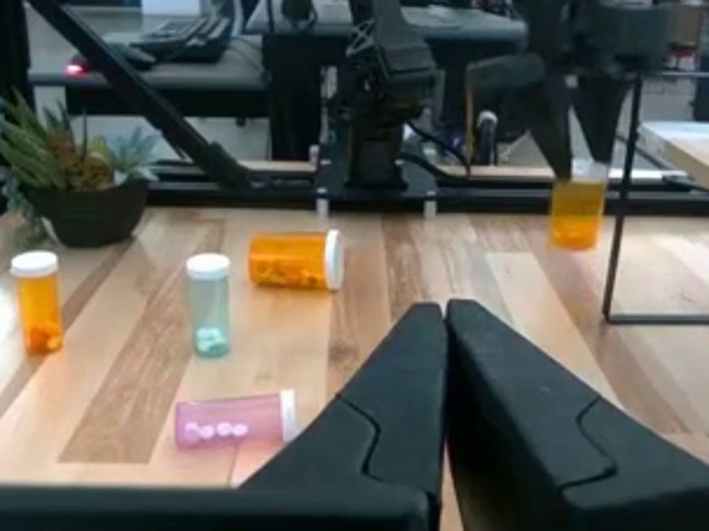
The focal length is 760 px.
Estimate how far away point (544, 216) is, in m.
0.80
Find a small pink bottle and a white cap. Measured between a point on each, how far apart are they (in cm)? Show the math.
Small pink bottle: pixel (246, 419), depth ~ 42.9 cm
White cap: pixel (38, 263), depth ~ 50.2 cm
Offset in the image plane ~ 17.2 cm
Depth offset = 50.2 - 42.9 = 7.3 cm
Total distance = sqrt(offset in the image plane**2 + depth offset**2) = sqrt(17.2**2 + 7.3**2) = 18.7 cm
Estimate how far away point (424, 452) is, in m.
0.06
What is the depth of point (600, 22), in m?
0.53
